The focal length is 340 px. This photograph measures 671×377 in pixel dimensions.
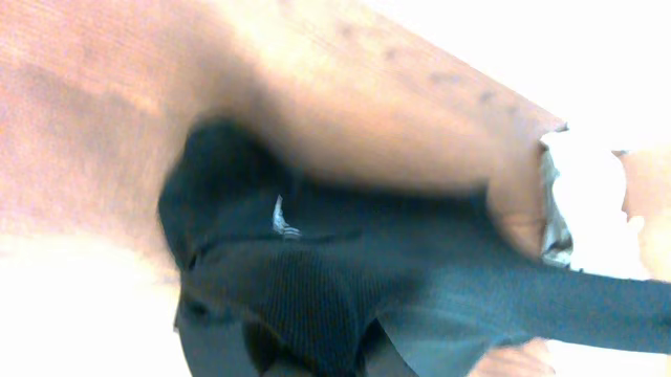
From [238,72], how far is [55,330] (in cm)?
34.7

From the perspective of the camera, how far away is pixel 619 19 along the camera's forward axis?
0.59 meters

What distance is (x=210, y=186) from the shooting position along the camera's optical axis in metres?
0.39

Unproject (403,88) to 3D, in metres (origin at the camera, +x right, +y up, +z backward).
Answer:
(0.114, 0.177, -0.598)

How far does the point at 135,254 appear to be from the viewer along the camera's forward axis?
0.35 meters

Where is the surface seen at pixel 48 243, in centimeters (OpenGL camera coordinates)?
(-27.9, -5.2, -32.4)

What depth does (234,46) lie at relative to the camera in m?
0.46

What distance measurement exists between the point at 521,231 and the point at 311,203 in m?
0.45

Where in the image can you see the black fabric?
(316, 283)

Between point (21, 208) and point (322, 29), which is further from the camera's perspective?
point (322, 29)

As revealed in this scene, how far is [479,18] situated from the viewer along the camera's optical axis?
2.039ft

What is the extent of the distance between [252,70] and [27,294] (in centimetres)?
34.7

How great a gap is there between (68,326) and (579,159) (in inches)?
35.62

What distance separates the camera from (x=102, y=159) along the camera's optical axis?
0.36 metres

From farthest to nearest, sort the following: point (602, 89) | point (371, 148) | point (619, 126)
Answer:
point (619, 126) > point (602, 89) > point (371, 148)

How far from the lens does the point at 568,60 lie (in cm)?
68.8

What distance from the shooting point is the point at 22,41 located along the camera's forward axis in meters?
0.35

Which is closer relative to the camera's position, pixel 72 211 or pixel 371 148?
pixel 72 211
